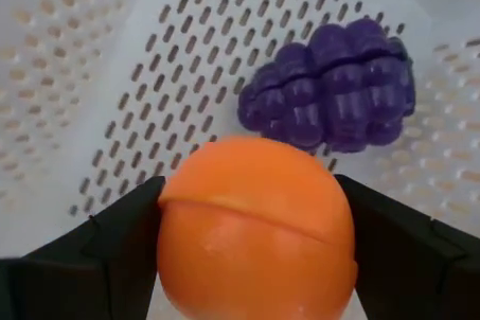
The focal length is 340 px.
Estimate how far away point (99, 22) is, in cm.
13.3
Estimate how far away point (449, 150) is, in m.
0.117
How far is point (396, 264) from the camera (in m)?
0.070
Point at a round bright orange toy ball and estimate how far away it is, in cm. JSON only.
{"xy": [253, 225], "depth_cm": 7.4}
